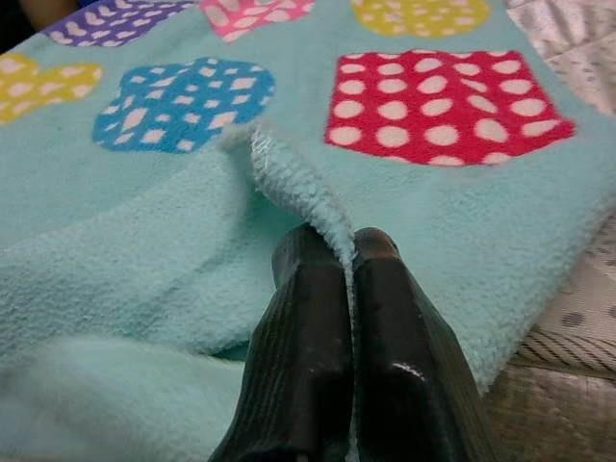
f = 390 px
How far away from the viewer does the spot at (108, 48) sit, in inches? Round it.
About 14 in from the camera.
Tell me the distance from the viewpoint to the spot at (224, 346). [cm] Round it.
It's roughly 13 cm from the lens.
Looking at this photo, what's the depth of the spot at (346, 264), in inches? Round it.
That's 3 in.
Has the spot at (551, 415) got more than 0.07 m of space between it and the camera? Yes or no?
yes
